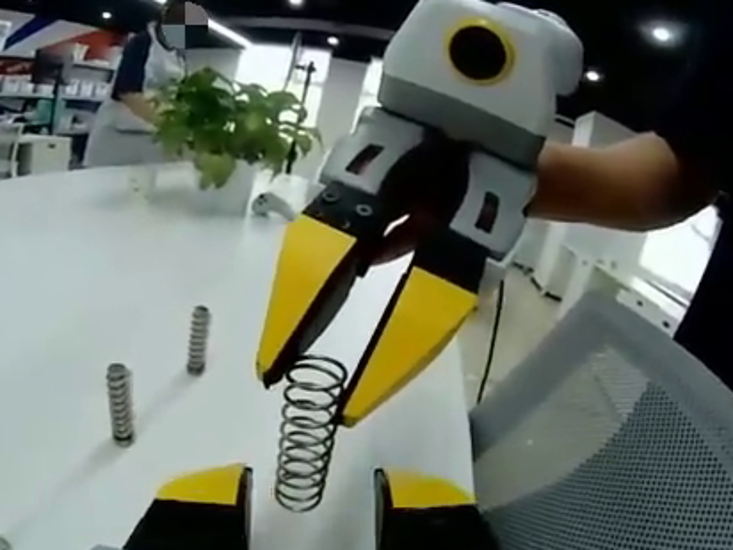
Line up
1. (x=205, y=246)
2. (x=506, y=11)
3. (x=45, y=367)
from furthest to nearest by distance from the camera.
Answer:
(x=205, y=246)
(x=45, y=367)
(x=506, y=11)

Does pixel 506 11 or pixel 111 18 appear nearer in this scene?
pixel 506 11

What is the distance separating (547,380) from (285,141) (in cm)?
72.5

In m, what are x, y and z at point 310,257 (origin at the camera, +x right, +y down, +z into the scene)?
(-0.015, -0.005, 0.102)

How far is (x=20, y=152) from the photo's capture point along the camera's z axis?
1767 millimetres

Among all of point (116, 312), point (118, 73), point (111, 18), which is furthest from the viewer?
point (111, 18)

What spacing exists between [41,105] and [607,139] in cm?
629.5

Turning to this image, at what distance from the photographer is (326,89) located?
4.815 m

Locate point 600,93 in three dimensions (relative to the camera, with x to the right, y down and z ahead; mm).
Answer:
(3103, -2360, 3797)

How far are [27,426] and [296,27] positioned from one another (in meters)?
5.449

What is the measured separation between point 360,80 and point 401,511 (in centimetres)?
546.1

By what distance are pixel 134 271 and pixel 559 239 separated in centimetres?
496.8

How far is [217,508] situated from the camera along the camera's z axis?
7.1 cm

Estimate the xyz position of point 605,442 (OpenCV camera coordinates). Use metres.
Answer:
(0.172, 0.112, 0.206)

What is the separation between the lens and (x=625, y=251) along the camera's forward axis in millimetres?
3656

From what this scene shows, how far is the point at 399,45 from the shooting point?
5.36 inches

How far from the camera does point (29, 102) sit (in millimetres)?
2516

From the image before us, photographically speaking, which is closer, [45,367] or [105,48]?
[45,367]

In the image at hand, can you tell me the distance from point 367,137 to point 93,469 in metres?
0.229

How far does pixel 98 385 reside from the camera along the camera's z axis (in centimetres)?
21.7

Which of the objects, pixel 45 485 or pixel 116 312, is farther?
pixel 116 312

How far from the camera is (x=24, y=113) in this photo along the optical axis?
2.400m

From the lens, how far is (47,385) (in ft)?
0.626
